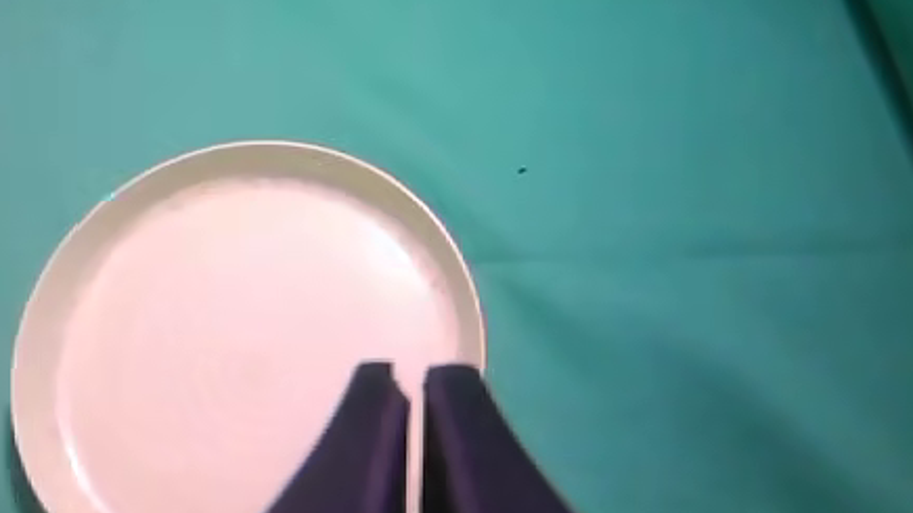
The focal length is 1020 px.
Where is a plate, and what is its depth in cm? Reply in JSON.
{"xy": [199, 319], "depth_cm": 44.0}
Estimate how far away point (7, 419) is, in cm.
42.2
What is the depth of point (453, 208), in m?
0.46
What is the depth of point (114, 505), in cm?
40.7
